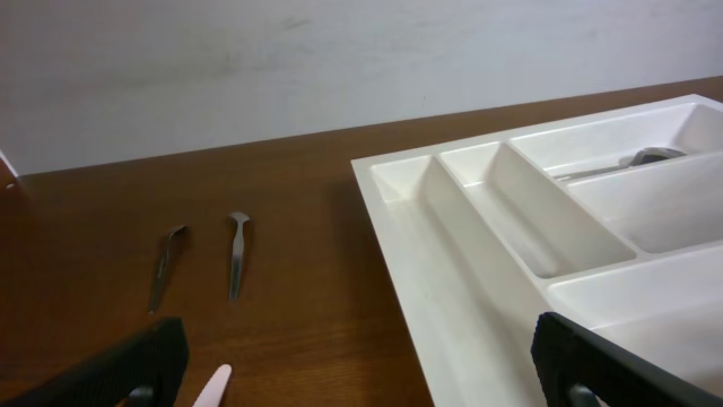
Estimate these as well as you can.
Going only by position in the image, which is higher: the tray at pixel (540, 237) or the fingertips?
The tray at pixel (540, 237).

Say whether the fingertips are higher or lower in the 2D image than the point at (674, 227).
Lower.

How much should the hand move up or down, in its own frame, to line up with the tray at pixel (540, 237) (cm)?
Down by 11.3 centimeters.

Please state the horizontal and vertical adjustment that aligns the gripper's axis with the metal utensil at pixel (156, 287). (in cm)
Left by 19.8 centimeters and down by 15.3 centimeters.

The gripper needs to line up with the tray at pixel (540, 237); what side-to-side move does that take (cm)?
Right by 17.3 centimeters.

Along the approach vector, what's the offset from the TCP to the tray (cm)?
23.5 centimeters.

